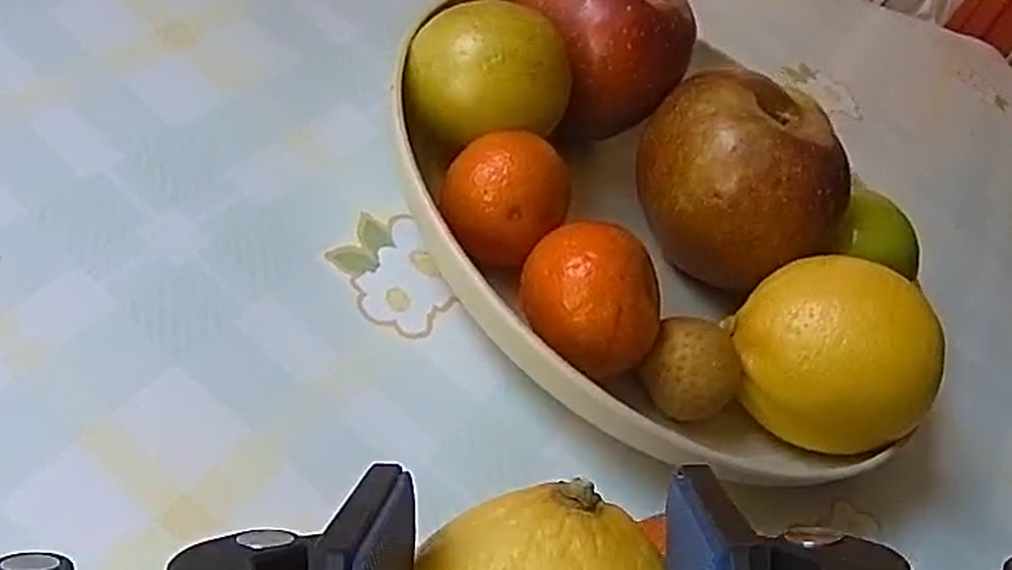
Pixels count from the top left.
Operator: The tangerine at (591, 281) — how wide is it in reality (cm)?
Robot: 3.8 cm.
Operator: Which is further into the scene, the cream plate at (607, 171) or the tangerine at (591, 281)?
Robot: The cream plate.
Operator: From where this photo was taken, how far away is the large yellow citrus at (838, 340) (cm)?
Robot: 27.8 cm.
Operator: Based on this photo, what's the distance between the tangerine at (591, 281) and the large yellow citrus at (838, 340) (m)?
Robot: 0.070 m.
